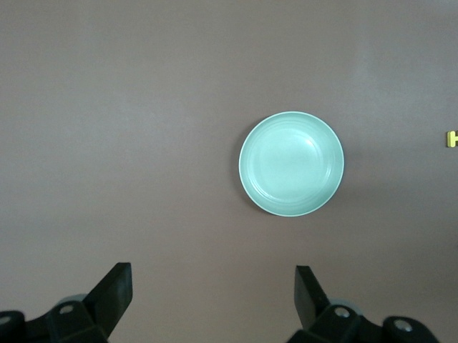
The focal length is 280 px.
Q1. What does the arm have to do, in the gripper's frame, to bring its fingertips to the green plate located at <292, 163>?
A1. Right: 13.0 centimeters, up: 4.9 centimeters, forward: 38.9 centimeters.

